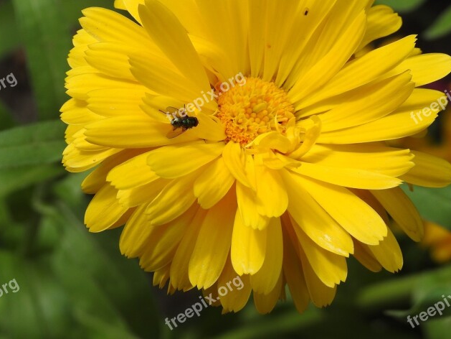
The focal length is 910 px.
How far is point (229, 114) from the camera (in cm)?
15.6
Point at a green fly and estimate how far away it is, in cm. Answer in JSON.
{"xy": [178, 121], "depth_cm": 14.0}
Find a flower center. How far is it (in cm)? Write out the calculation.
Location: (253, 110)
Endpoints: (218, 117), (290, 103)
Apparent size = sqrt((290 - 218)^2 + (117 - 103)^2) = 73 px
Physical size ≈ 1.3 cm
Distance = focal length * physical size / apparent size = 910 * 1.3 / 73 = 16.2 cm
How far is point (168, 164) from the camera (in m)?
0.13
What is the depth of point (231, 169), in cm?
13.9
